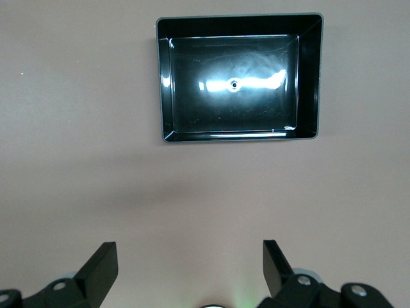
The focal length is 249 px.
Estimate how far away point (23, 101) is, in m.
0.595
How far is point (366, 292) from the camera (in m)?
0.092
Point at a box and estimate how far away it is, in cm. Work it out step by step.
Pixel: (309, 77)
Opposite edges: (160, 81), (319, 75)
Size in pixels = √((319 − 160)² + (81 − 75)²) = 159 px
Real size ≈ 34.1 cm
Distance from the camera = focal length × real size ÷ size in pixels = 249 × 34.1 ÷ 159 = 53.4 cm
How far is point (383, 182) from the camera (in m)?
0.621
